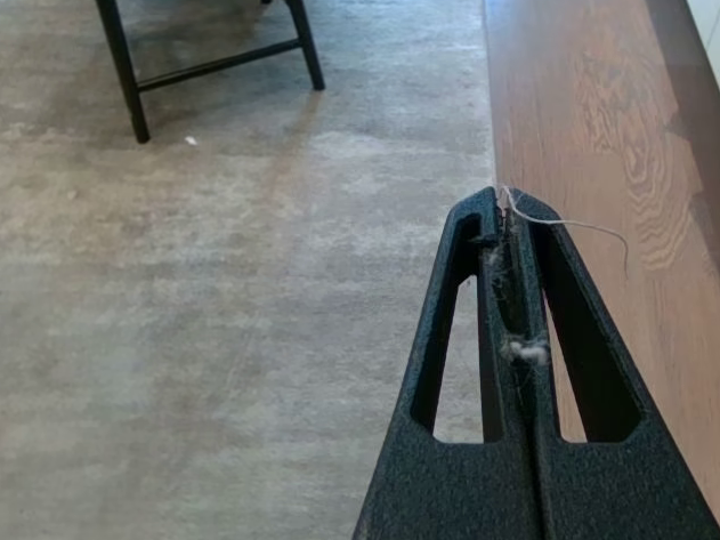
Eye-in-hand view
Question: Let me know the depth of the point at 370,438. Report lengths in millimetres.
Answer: The camera is 1160 mm from the point at 370,438.

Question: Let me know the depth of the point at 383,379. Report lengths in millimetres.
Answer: The camera is 1247 mm from the point at 383,379.

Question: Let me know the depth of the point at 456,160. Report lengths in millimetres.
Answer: The camera is 1544 mm from the point at 456,160.

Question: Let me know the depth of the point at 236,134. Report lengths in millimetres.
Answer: The camera is 1633 mm from the point at 236,134.

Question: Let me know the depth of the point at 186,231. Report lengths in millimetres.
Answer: The camera is 1479 mm from the point at 186,231.

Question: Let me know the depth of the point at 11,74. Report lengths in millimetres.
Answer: The camera is 1801 mm from the point at 11,74.

